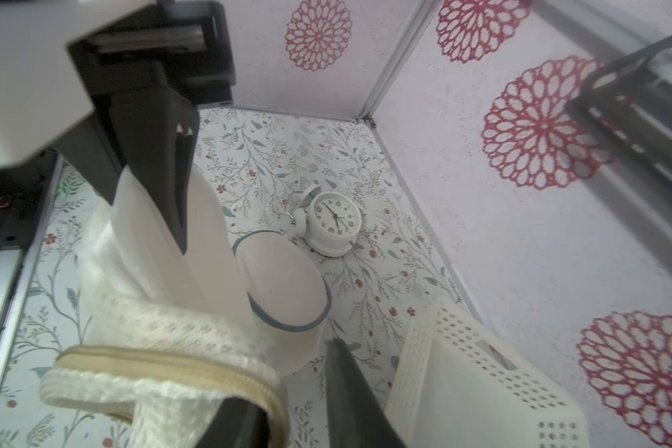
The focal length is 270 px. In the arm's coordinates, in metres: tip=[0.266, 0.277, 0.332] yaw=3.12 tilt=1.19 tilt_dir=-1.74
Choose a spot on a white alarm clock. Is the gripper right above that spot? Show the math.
White alarm clock: pixel (329, 221)
Spot straight below the gripper: (208, 419)
Offset right in the picture ≈ 0.155 m
Offset up in the picture ≈ 0.277 m
Picture right, in the arm's axes = (cos(yaw), sin(yaw)) = (cos(3.12), sin(3.12)) = (-1.000, 0.022)
Picture up, in the arm's axes = (-sin(yaw), cos(yaw)) = (-0.022, -1.000)
Move = offset right × picture right + offset up × picture up = 0.155 × (-1.000, 0.022) + 0.277 × (-0.022, -1.000) = (-0.161, -0.274) m
Goal = tip + move = (0.266, 0.277) + (-0.161, -0.274) = (0.105, 0.003) m
Length of the move = √((-0.161)² + (-0.274)²) = 0.318 m
Lined up (within 0.02 m)? 0.318 ≥ 0.02, so no
